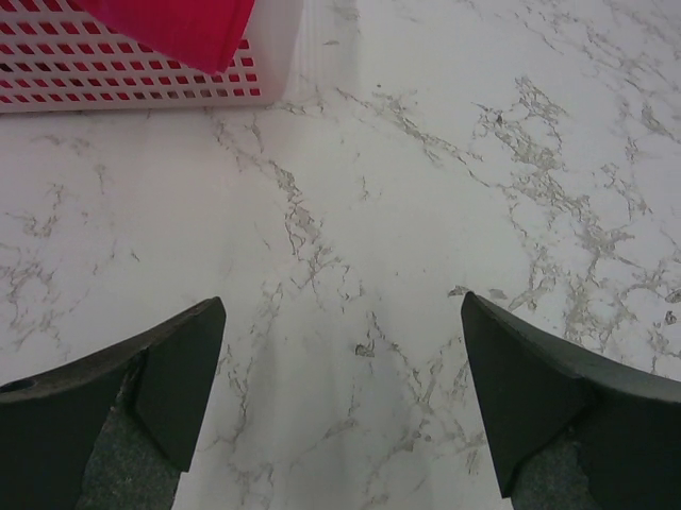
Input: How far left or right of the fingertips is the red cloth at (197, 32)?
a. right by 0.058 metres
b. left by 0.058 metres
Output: b.
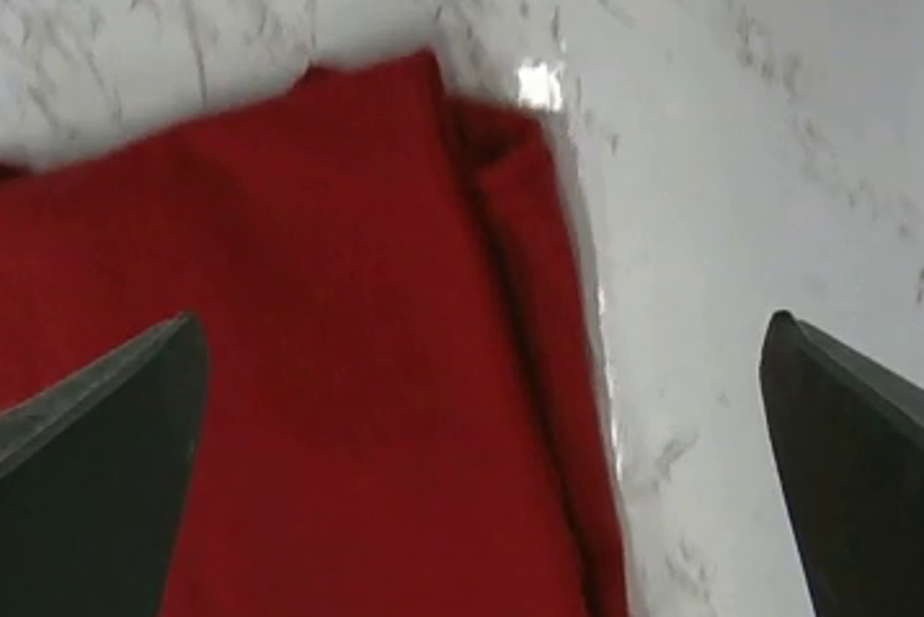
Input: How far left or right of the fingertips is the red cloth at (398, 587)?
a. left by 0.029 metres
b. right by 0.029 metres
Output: a.
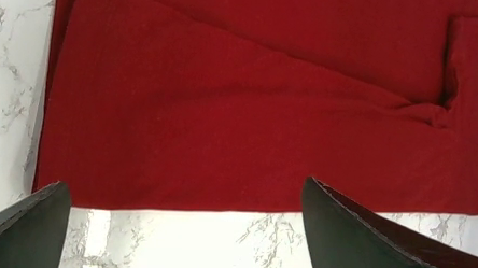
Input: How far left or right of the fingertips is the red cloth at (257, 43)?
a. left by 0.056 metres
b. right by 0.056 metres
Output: b.
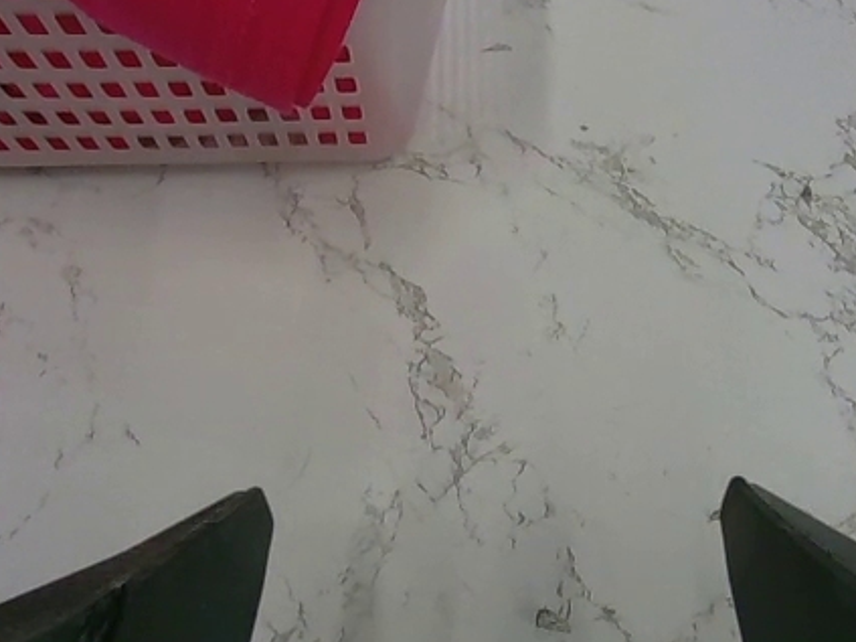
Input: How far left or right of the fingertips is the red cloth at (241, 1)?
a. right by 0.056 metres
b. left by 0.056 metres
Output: b.
